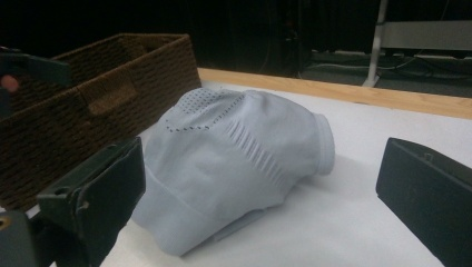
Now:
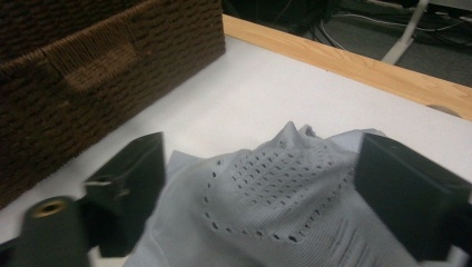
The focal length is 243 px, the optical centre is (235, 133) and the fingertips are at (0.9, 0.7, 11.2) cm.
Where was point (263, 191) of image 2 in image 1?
[191, 107]
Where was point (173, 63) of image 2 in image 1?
[162, 97]
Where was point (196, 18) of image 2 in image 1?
[176, 65]
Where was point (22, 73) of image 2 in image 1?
[64, 102]
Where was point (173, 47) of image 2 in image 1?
[161, 85]
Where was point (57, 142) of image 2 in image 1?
[81, 152]
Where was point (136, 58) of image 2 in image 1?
[135, 93]
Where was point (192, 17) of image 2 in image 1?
[173, 65]
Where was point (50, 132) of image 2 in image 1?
[77, 144]
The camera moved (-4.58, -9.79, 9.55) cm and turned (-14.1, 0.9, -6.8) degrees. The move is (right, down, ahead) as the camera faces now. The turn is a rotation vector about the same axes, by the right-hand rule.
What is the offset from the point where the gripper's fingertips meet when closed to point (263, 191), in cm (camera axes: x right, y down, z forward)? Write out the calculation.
Match in image 1: (191, 107)
Lens distortion: small
Without the rotation = (191, 107) rotated by (14.1, -0.9, 6.8) degrees = (191, 38)
Disparity in y = 38 − 191 = -153 px
Pixels from centre = 38 − 133 = -95 px
Depth = (focal length × move down − pixels from centre × move ahead) ÷ disparity = (243 × (-9.79) − (-95) × 9.55) ÷ (-153) = (-2378.97 − (-907.25)) ÷ (-153) = -1471.72 ÷ (-153) = 9.6 cm
Right of the camera = (x − centre x) × depth ÷ focal length = (263 − 235) × 9.6 ÷ 243 = 1.1 cm
Down from the camera = (y − centre y) × depth ÷ focal length = (191 − 133) × 9.6 ÷ 243 = 2.3 cm
From the fingertips = (right, down, depth) − fingertips = (1.1, 2.3, 9.6) − (0.9, 0.7, 11.2) = (0.2, 1.6, -1.6) cm
Between the fingers? maybe
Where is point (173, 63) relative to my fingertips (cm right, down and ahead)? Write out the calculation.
Match in image 1: (162, 97)
Lens distortion: small
Without the rotation = (162, 97) rotated by (14.1, -0.9, 6.8) degrees = (161, 22)
Disparity in y = 22 − 63 = -41 px
Pixels from centre = 22 − 133 = -111 px
Depth = (focal length × move down − pixels from centre × move ahead) ÷ disparity = (243 × (-9.79) − (-111) × 9.55) ÷ (-41) = (-2378.97 − (-1060.05)) ÷ (-41) = -1318.92 ÷ (-41) = 32.2 cm
Right of the camera = (x − centre x) × depth ÷ focal length = (173 − 235) × 32.2 ÷ 243 = -8.2 cm
Down from the camera = (y − centre y) × depth ÷ focal length = (63 − 133) × 32.2 ÷ 243 = -9.3 cm
From the fingertips = (right, down, depth) − fingertips = (-8.2, -9.3, 32.2) − (0.9, 0.7, 11.2) = (-9.1, -10.0, 21.0) cm
Between the fingers? no
